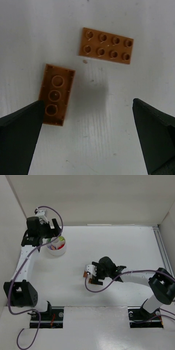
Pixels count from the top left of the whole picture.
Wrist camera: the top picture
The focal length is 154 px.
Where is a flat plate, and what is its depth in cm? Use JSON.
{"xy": [106, 46], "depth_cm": 17.8}
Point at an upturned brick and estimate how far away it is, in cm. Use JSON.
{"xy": [56, 95], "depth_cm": 16.7}
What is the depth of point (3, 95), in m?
0.16
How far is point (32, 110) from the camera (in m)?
0.12
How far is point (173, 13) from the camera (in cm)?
20.6
